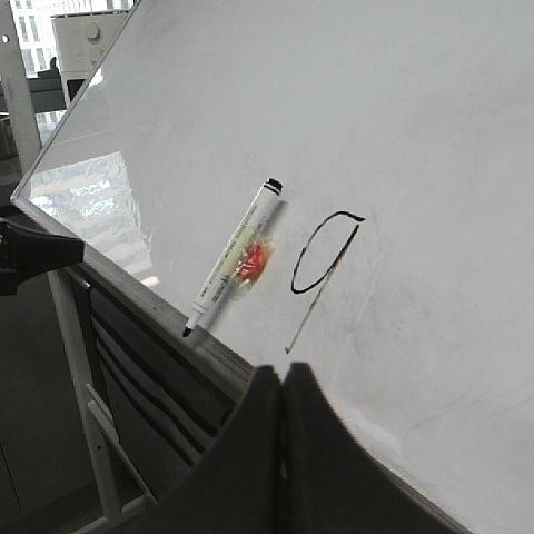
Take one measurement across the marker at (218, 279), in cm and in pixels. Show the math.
True size ≈ 13.9 cm
Edges: (185, 336), (278, 182)
Size in pixels = √((278 − 185)² + (336 − 182)²) = 180 px
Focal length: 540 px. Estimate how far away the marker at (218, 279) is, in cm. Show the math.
Depth = focal length × true size / size in pixels = 540 × 13.9 / 180 = 41.7 cm
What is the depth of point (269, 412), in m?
0.090
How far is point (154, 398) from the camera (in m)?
0.644
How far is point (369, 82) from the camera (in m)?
0.431
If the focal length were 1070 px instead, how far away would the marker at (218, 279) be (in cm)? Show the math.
Depth = focal length × true size / size in pixels = 1070 × 13.9 / 180 = 82.6 cm
